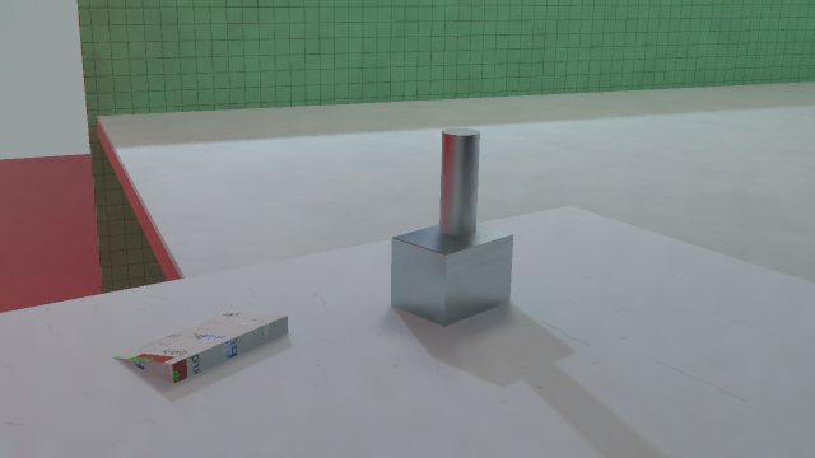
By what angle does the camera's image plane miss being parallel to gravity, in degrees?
17°
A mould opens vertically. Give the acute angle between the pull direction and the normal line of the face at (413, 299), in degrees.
90°
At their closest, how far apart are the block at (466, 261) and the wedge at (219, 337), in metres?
0.08 meters
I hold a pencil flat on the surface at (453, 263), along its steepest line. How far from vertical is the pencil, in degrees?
0°
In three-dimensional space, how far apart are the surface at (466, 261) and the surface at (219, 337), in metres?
0.15 meters
